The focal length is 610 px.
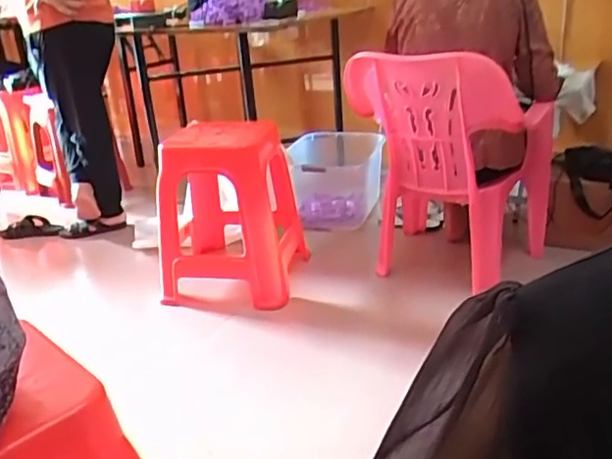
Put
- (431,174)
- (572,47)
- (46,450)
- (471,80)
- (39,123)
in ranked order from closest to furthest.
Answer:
(46,450), (471,80), (431,174), (572,47), (39,123)

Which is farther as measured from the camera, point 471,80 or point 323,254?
point 323,254

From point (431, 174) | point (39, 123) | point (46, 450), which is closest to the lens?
point (46, 450)

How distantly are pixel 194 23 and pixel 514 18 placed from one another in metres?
1.324

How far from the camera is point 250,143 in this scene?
1.704 m

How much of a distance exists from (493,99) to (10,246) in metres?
1.670

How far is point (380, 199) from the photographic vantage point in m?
2.314

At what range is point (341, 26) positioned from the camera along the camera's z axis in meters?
2.788

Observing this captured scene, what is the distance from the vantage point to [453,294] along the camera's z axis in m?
1.763

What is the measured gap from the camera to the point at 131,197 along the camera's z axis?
2.587 m

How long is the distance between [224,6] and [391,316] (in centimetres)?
145.7

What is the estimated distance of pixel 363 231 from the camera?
214.6 centimetres

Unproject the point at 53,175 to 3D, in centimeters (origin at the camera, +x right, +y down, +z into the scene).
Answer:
(-104.0, -22.4, 251.9)

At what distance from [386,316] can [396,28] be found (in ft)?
2.607

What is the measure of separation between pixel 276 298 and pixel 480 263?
604 millimetres

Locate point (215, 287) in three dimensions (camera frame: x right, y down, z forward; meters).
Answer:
(-0.254, 0.164, 1.715)

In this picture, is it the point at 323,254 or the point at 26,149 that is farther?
the point at 26,149

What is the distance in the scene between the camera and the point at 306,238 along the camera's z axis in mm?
2146

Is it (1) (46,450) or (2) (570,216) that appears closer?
(1) (46,450)

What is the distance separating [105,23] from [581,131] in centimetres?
193.6

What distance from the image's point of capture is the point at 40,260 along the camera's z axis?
2154 millimetres

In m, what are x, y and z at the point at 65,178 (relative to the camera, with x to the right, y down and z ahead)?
(-0.988, -0.211, 2.512)

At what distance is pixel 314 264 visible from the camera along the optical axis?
1.946 m
